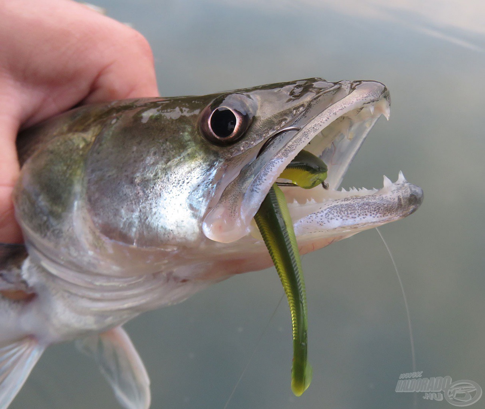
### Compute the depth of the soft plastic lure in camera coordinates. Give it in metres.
0.167

